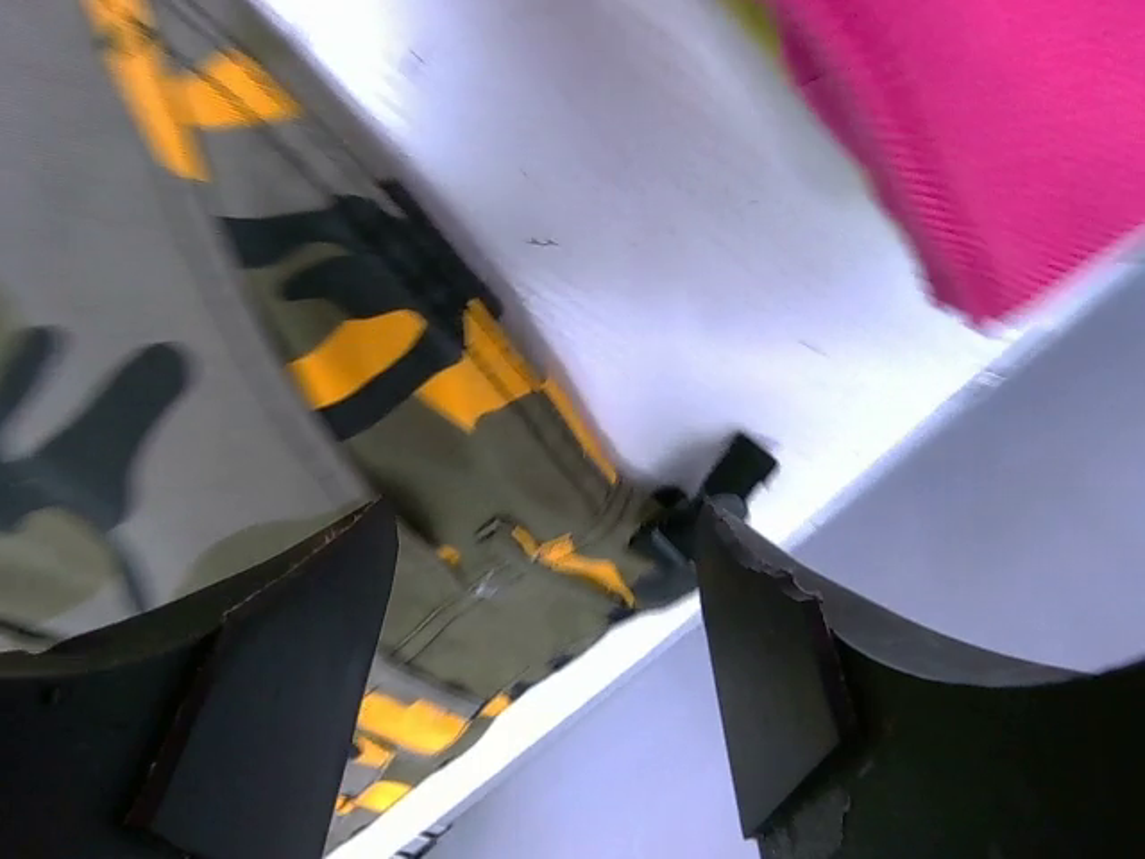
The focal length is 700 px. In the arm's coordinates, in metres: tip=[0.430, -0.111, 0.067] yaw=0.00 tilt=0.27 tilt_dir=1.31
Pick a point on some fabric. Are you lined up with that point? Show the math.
Fabric: pixel (992, 117)
Spot straight below the gripper: (537, 387)
Offset right in the image ≈ 0.065 m
Offset up in the image ≈ 0.081 m
Image right, in the arm's axes = (cos(yaw), sin(yaw)) = (cos(0.00), sin(0.00)) = (1.000, 0.000)
Image up, in the arm's axes = (-sin(yaw), cos(yaw)) = (0.000, 1.000)
Move = offset right × image right + offset up × image up = 0.065 × (1.000, 0.000) + 0.081 × (0.000, 1.000) = (0.065, 0.081) m
Target = tip + move = (0.430, -0.111) + (0.065, 0.081) = (0.495, -0.030) m
Length of the move = √(0.065² + 0.081²) = 0.104 m
Lined up (within 0.02 m)? 0.104 ≥ 0.02, so no
